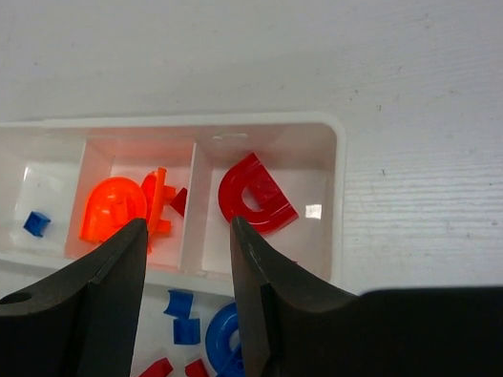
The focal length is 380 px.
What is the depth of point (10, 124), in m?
0.28
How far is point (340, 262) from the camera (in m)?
0.17
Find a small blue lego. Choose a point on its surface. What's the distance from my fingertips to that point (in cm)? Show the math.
Where the fingertips would meet: pixel (188, 225), depth ≈ 14.9 cm
Small blue lego: pixel (185, 326), depth ≈ 24.7 cm
Ahead = object depth − fingertip depth = 24.7 − 14.9 = 9.8 cm
Right of the fingertips ≈ -0.5 cm
Down from the fingertips ≈ 8.0 cm
Straight-line distance = √(ahead² + right² + down²) = √(9.8² + (-0.5)² + 8.0²) = 12.7 cm
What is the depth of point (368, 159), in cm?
24.2
